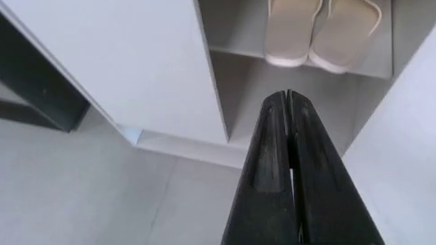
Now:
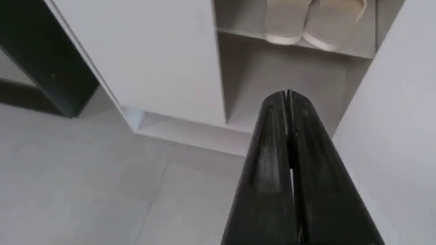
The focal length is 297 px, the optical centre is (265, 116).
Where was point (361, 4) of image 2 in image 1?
[375, 15]
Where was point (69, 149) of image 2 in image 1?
[67, 166]
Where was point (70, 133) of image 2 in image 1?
[67, 148]
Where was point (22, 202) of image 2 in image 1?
[21, 223]
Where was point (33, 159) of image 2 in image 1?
[30, 177]
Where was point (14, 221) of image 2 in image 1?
out of view
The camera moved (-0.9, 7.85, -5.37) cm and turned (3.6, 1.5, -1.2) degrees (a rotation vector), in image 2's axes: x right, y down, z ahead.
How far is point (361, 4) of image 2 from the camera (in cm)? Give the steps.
Same point in image 1: (375, 15)
Lens distortion: small
With the camera's turn undone = (375, 15) rotated by (-3.6, -1.5, 1.2) degrees = (366, 38)
Shift in y = 38 - 4 = 34 px
Pixels from centre = 38 - 116 = -78 px
Depth = (focal length * move down - pixels from centre * move ahead) / shift = (297 * 7.85 - (-78) * (-5.37)) / 34 = (2331.45 - 418.86) / 34 = 1912.59 / 34 = 56.3 cm
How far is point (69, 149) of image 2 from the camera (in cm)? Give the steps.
Same point in image 1: (67, 166)
Lens distortion: small
With the camera's turn undone = (67, 166) rotated by (-3.6, -1.5, 1.2) degrees = (52, 182)
Shift in y = 182 - 149 = 33 px
Pixels from centre = 182 - 116 = 66 px
Depth = (focal length * move down - pixels from centre * move ahead) / shift = (297 * 7.85 - 66 * (-5.37)) / 33 = (2331.45 - (-354.42)) / 33 = 2685.87 / 33 = 81.4 cm
